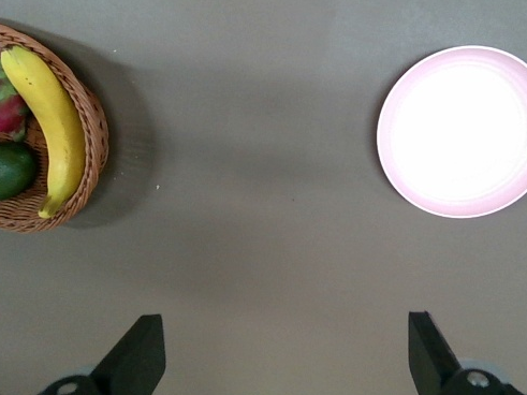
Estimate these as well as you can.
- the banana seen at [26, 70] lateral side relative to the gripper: left
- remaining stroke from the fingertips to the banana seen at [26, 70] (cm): 27.8
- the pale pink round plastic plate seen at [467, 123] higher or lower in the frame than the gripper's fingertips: higher
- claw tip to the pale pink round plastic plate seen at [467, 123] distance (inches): 15.1
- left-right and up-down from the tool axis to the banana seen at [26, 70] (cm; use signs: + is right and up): (-28.2, 13.0)
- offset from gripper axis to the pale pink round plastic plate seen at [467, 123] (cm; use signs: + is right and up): (19.1, 7.5)
